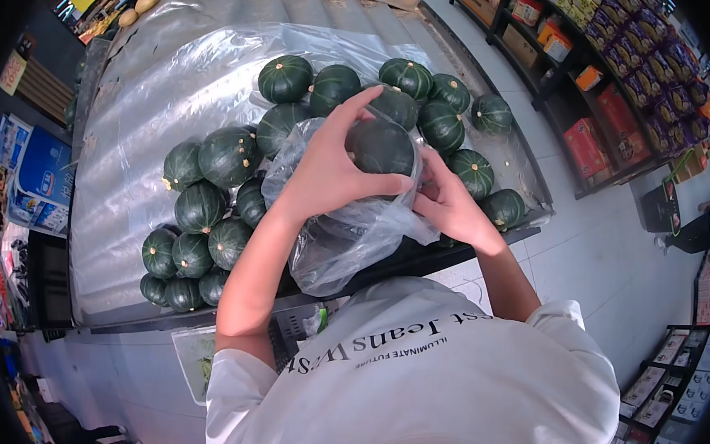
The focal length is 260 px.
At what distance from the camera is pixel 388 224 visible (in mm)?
241

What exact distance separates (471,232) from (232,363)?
0.307m

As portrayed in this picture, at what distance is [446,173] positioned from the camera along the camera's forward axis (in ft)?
0.872

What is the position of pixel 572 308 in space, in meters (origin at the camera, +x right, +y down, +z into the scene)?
(0.253, 0.097, 0.201)

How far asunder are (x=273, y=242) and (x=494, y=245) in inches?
9.57

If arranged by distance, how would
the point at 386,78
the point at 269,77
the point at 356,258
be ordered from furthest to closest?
the point at 386,78 > the point at 269,77 > the point at 356,258

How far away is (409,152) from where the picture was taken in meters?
0.233

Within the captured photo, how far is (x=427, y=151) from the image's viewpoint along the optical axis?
0.273 meters

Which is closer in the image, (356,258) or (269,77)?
(356,258)

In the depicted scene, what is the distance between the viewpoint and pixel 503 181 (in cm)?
47.6

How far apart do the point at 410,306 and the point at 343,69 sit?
1.111 ft

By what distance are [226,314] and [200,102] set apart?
1.273 ft

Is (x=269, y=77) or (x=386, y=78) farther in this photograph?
(x=386, y=78)

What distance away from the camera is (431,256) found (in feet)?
1.285

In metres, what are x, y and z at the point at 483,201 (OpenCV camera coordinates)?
(0.210, -0.035, 0.381)

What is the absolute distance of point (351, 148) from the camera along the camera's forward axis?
244mm

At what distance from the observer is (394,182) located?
220 mm

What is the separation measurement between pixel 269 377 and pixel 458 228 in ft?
0.865

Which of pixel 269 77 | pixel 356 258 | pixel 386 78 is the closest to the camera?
pixel 356 258

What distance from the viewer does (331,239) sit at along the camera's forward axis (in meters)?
0.262

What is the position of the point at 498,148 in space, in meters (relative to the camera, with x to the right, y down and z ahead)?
(0.319, -0.167, 0.490)

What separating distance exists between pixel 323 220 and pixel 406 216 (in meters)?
0.088
